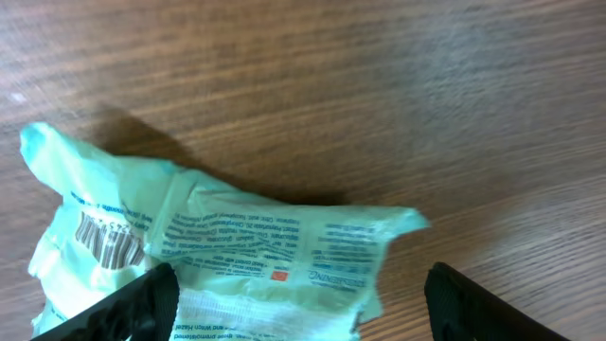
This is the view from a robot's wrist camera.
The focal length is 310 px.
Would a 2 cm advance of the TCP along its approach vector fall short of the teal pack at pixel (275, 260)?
No
